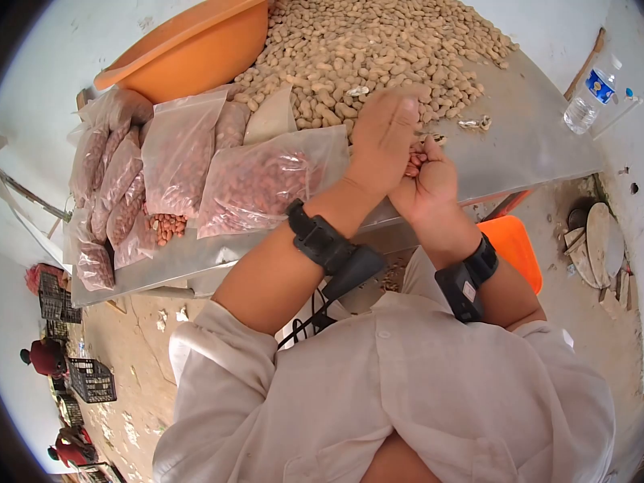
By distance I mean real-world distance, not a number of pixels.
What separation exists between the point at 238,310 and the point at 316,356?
0.087m

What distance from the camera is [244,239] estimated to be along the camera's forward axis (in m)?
0.349

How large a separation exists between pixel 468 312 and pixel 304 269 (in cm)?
17.8

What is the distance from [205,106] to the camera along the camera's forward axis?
0.341m

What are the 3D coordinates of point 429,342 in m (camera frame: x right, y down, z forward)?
(0.098, 0.094, 0.198)

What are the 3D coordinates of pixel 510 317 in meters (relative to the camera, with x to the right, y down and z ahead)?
(0.216, 0.089, 0.215)

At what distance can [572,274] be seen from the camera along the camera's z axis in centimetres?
86.0

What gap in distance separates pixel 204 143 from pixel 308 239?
262 millimetres

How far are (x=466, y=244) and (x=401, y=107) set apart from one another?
0.508 ft

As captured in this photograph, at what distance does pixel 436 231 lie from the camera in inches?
9.47

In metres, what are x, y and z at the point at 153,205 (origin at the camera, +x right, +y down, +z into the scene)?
(-0.297, -0.061, 0.355)

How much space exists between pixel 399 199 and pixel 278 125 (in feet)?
0.763

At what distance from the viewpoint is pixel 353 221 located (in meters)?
0.234

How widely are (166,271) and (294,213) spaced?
291mm

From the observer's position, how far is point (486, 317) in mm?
215

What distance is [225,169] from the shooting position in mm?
328

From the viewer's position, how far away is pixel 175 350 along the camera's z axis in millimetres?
212

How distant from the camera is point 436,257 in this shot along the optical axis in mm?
251
